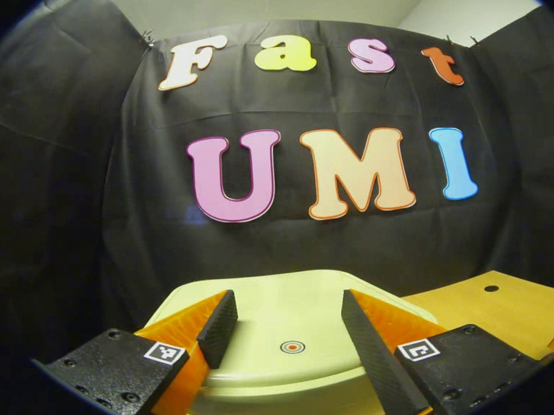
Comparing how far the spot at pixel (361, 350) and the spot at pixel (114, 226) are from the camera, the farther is the spot at pixel (114, 226).
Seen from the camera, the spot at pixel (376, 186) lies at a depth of 64.0 cm.
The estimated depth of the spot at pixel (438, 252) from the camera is 63.1 cm.
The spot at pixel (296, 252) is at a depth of 66.1 cm.
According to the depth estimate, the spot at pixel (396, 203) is 63.3 cm from the camera.
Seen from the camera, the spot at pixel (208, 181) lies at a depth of 67.4 cm.
